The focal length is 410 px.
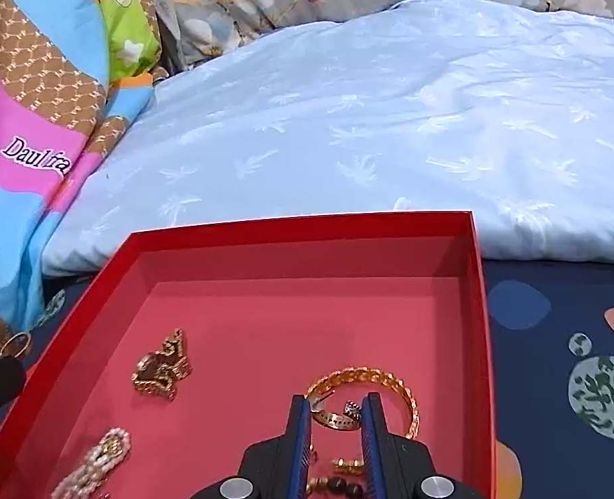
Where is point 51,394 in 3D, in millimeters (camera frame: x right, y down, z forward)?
(-160, 82, 209)

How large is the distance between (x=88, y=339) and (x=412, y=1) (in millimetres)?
953

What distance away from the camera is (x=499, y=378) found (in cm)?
18.8

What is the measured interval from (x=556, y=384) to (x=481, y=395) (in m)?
0.06

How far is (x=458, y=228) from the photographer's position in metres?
0.23

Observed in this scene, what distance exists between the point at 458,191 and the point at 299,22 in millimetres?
866

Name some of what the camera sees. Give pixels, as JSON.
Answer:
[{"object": "gold bangle", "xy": [374, 385]}, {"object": "small open ring", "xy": [335, 418]}]

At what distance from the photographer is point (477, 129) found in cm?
35.0

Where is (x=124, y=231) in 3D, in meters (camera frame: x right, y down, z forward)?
(-0.155, -0.019, 0.330)

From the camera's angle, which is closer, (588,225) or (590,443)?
(590,443)

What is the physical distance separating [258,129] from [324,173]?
14.8 cm

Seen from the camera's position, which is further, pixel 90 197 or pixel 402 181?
pixel 90 197

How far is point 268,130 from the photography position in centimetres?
43.2

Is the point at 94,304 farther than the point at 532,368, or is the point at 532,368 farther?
the point at 94,304

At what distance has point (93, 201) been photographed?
40.3 cm

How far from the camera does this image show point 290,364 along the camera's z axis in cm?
22.8

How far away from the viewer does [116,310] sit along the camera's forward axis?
27.6 centimetres

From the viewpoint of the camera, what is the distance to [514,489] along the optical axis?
0.14 m
